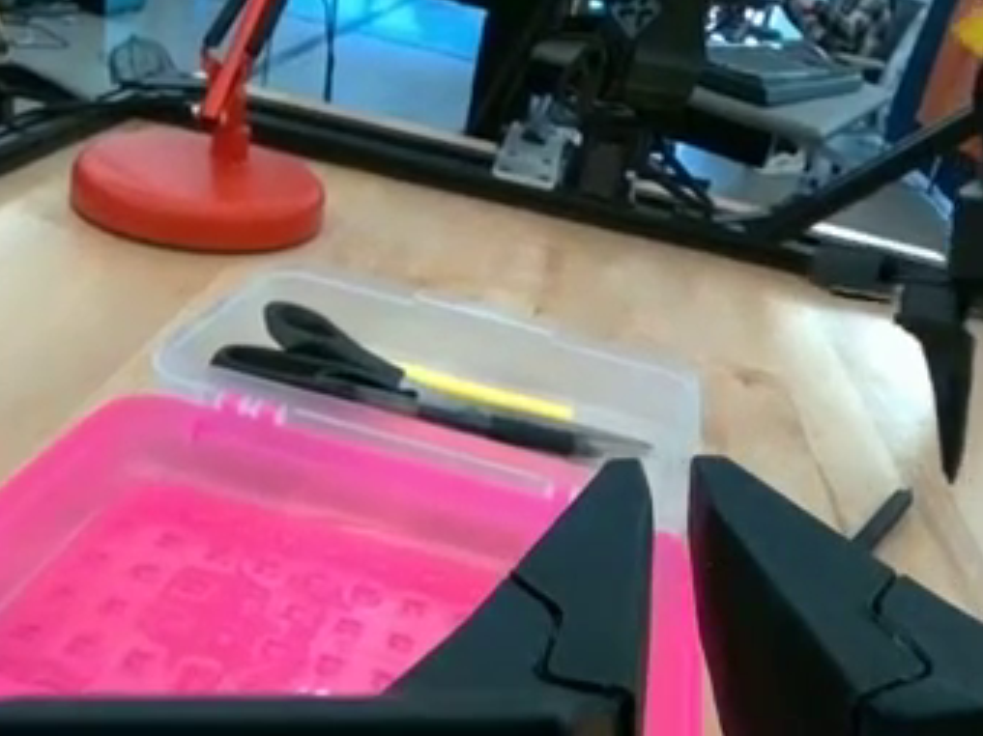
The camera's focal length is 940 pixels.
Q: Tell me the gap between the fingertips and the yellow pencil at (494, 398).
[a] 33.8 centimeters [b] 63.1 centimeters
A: [a]
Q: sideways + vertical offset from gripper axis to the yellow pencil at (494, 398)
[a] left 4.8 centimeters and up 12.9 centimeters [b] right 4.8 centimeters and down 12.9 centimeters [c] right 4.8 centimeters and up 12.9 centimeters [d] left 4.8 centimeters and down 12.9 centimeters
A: [d]
